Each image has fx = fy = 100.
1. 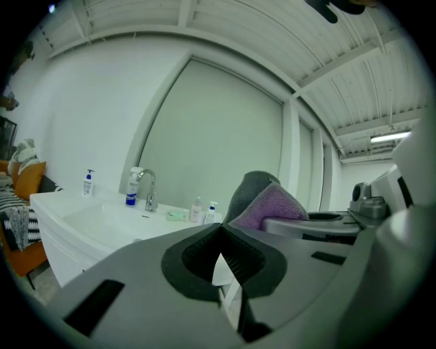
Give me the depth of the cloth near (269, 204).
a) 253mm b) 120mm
b) 120mm
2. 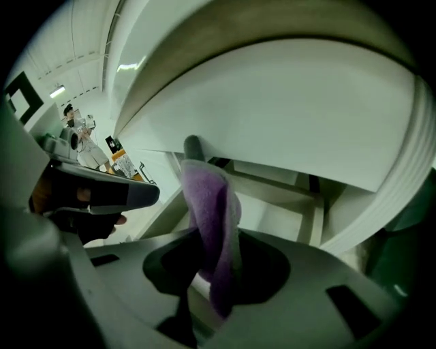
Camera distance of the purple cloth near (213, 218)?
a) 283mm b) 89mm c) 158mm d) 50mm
b) 89mm
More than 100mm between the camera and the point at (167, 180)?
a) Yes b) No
a) Yes
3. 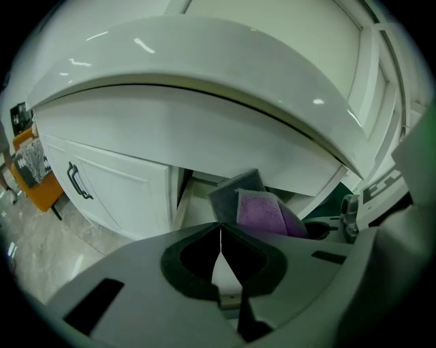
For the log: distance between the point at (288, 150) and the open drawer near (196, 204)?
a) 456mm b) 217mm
b) 217mm
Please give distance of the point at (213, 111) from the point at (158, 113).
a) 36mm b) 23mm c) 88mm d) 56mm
d) 56mm
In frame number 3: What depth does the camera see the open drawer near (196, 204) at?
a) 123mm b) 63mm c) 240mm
c) 240mm
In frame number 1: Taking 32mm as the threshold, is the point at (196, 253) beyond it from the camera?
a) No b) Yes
b) Yes
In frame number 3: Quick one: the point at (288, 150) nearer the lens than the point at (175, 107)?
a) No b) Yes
a) No
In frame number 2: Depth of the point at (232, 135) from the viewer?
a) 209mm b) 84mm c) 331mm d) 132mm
b) 84mm
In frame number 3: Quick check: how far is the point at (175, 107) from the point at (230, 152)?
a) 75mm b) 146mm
a) 75mm
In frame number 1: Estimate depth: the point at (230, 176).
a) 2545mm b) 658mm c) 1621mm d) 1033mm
d) 1033mm
